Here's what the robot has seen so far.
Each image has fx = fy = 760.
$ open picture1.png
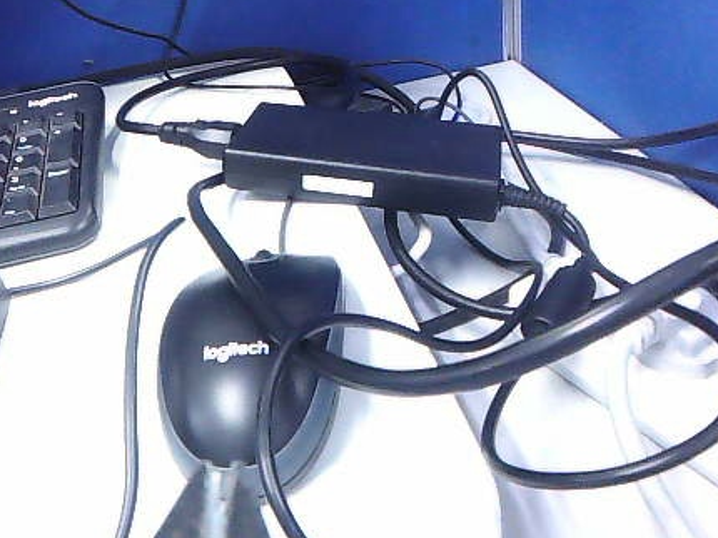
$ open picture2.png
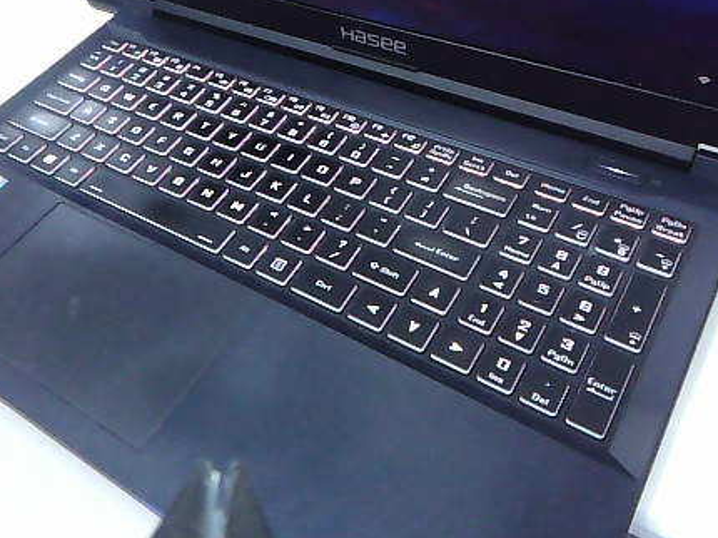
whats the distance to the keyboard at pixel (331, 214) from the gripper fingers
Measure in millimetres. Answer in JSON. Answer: {"estimate_mm": 240}
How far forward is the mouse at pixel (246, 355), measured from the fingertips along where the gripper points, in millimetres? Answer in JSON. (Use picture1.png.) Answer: {"estimate_mm": 106}
